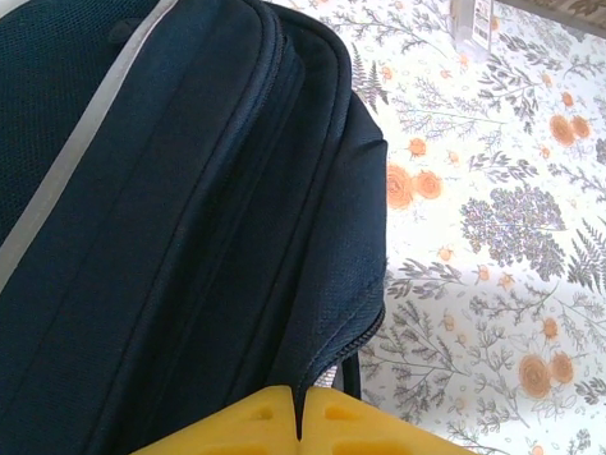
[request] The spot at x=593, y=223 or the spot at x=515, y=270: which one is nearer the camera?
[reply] The spot at x=515, y=270
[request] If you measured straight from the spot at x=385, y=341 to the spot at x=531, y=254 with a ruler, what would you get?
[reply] Around 21 centimeters
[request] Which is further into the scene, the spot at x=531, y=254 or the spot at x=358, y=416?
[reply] The spot at x=531, y=254
